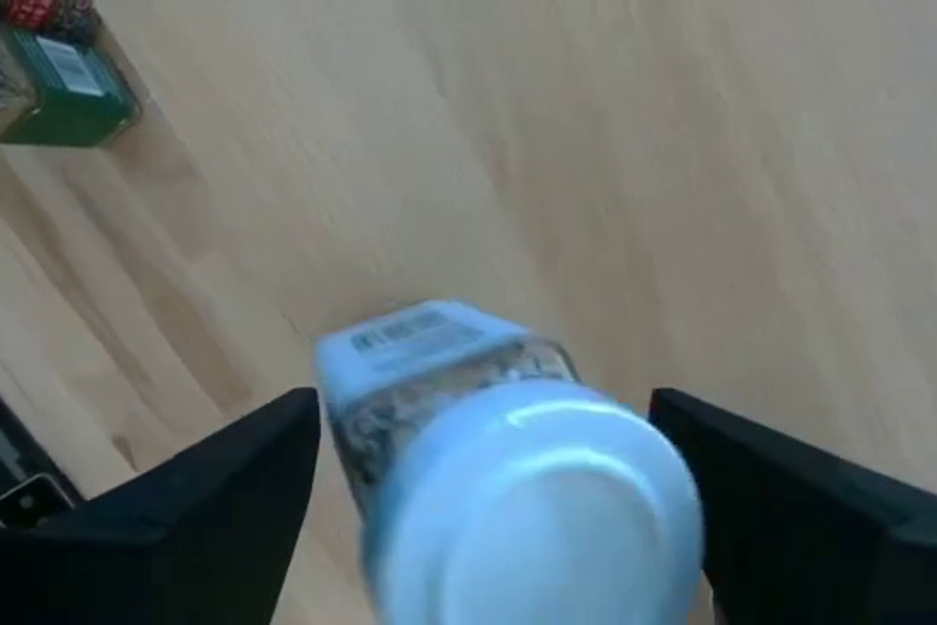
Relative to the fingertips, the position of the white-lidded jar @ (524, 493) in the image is lower.
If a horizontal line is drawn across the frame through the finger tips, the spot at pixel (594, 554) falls below it.
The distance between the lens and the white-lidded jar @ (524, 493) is 0.066 m.
